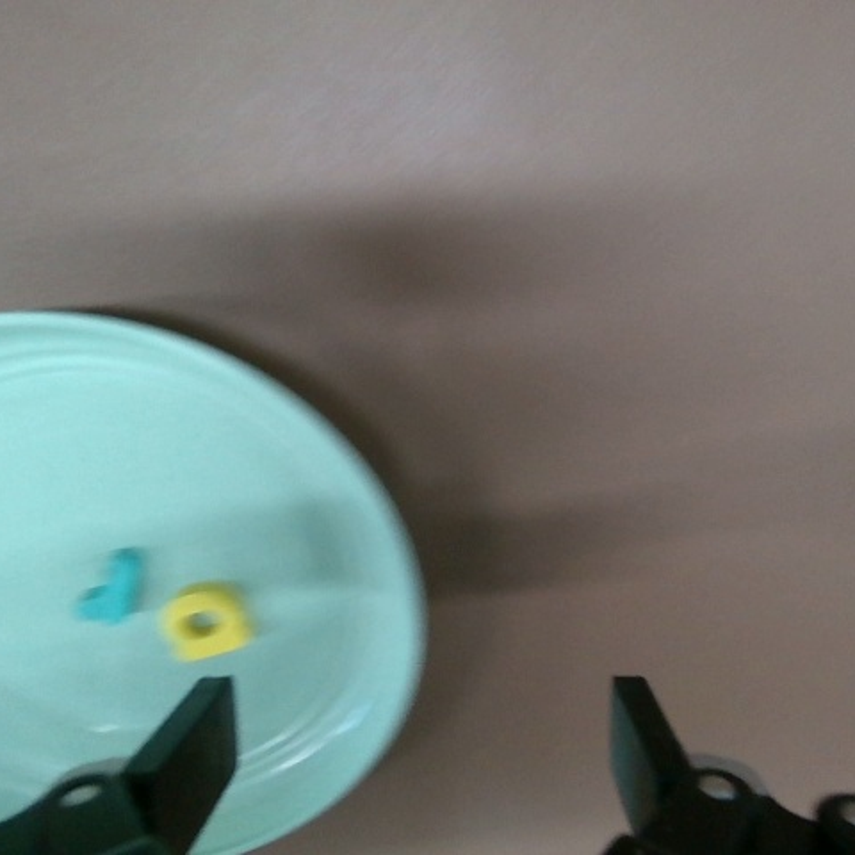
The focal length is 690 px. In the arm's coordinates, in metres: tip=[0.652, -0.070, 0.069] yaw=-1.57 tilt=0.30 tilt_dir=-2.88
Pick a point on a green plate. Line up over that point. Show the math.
Green plate: at (341, 517)
Where the gripper would land: (419, 536)
Gap right in the picture: about -0.024 m
Gap up in the picture: about 0.017 m
Picture right, in the arm's axes = (cos(yaw), sin(yaw)) = (cos(-1.57), sin(-1.57)) = (0.001, -1.000)
Picture up, in the arm's axes = (-sin(yaw), cos(yaw)) = (1.000, 0.001)
Move = gap right * picture right + gap up * picture up = -0.024 * (0.001, -1.000) + 0.017 * (1.000, 0.001) = (0.017, 0.024) m
New position = tip + move = (0.652, -0.070) + (0.017, 0.024) = (0.669, -0.046) m
Length of the move = sqrt(0.017^2 + 0.024^2) = 0.029 m
Already lined up (within 0.02 m)? 0.029 >= 0.02, so no
